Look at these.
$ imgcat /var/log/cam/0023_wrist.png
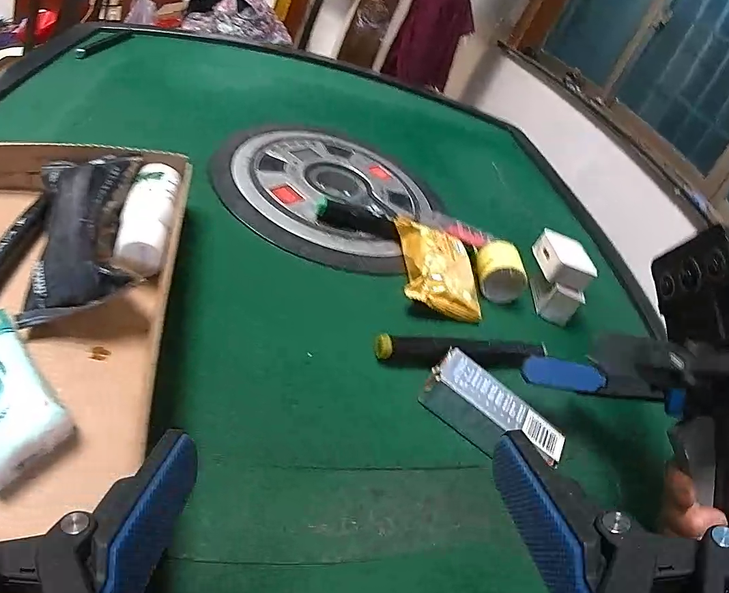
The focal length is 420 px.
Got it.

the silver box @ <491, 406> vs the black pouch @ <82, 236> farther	silver box
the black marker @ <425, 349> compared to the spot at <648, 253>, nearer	black marker @ <425, 349>
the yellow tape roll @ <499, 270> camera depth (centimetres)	32.4
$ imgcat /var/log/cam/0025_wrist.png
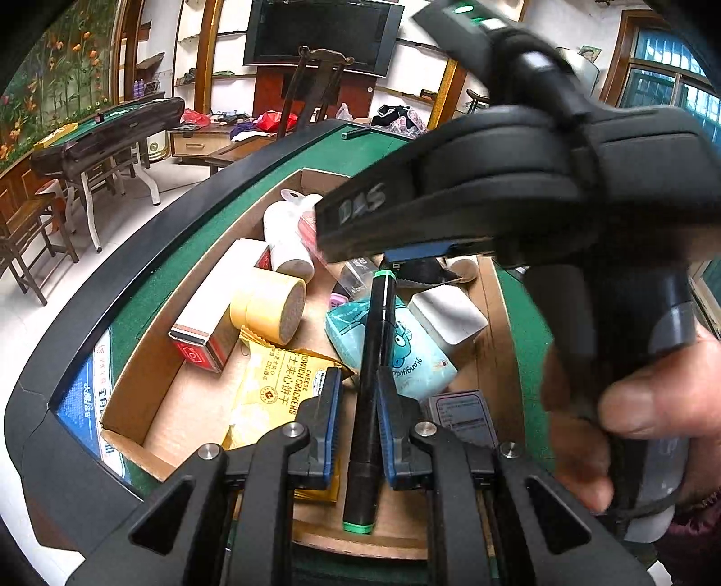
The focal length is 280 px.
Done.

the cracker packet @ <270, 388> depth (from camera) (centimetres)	11.5
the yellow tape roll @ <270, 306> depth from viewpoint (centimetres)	13.7
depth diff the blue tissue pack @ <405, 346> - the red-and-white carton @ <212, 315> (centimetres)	2.2
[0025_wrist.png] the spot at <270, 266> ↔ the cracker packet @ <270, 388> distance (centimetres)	9.7
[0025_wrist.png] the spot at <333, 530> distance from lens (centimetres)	9.1
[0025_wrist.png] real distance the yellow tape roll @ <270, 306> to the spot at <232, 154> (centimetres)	124.7
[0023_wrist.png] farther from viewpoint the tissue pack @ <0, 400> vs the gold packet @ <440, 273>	gold packet
